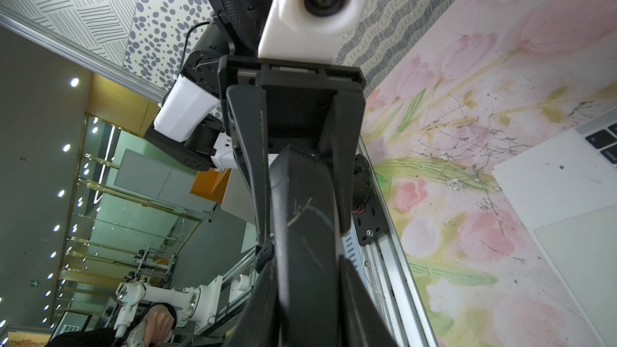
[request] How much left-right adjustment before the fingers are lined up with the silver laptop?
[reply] Right by 29.3 centimetres.
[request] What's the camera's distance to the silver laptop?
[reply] 25.6 centimetres.
